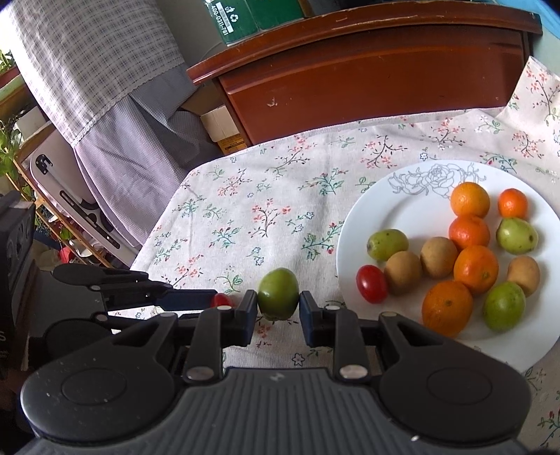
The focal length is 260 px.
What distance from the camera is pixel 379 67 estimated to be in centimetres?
25.0

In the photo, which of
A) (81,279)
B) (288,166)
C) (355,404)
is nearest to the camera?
(355,404)

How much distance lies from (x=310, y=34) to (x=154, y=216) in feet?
1.78

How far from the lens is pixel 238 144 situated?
55.4cm

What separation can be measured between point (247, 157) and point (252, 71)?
135 mm

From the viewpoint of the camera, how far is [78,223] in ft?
2.11

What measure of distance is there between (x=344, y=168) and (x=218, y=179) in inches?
7.79

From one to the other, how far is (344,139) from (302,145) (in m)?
0.06

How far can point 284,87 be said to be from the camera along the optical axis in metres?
0.30

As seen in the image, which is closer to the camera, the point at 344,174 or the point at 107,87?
the point at 344,174

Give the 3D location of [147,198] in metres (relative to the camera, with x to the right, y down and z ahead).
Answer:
(-0.314, -0.092, 0.578)

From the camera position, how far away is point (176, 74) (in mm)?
508

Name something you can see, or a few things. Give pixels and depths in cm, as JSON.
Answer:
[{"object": "green fruit", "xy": [278, 293], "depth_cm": 14.4}]

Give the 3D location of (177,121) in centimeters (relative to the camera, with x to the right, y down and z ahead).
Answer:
(-21.5, -24.7, 49.6)

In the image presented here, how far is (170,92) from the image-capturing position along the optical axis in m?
0.49

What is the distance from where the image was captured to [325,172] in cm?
29.5

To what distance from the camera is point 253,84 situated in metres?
0.31

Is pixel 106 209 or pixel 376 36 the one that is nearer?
pixel 376 36
